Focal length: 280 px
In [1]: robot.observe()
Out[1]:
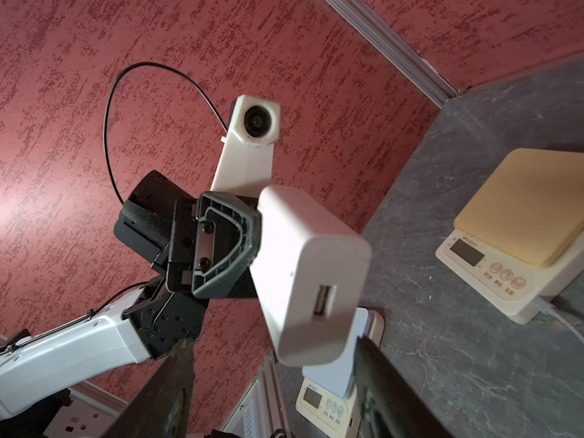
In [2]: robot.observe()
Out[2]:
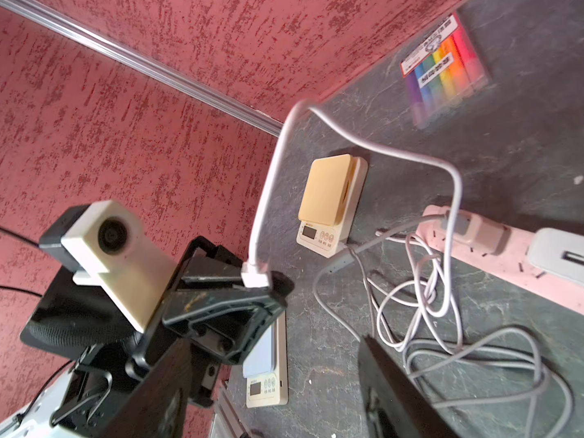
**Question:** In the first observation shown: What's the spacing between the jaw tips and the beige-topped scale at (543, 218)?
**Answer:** about 346 millimetres

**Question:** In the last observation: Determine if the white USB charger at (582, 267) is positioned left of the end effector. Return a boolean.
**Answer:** false

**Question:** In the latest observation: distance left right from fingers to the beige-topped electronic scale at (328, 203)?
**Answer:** right: 102 millimetres

